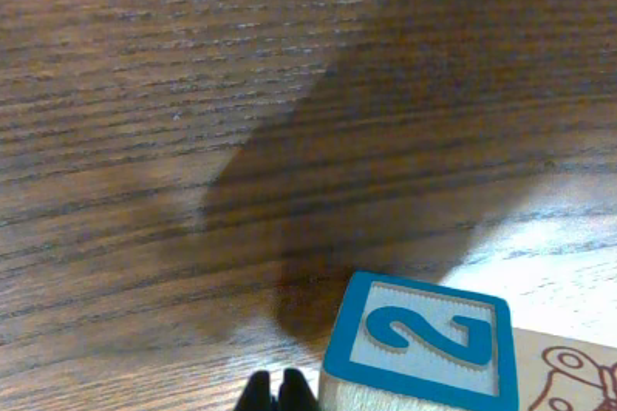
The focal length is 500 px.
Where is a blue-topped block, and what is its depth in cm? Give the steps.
Pixel: (421, 343)
Edge pixels: (337, 318), (514, 362)
Span in pixels = √((514 - 337)² + (362 - 318)²) = 182 px
Actual span ≈ 3.0 cm
Distance from the camera = focal length · actual span / span in pixels = 500 · 3.0 / 182 = 8.2 cm
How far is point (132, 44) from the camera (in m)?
0.071
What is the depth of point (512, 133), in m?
0.101
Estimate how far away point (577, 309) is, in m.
0.137
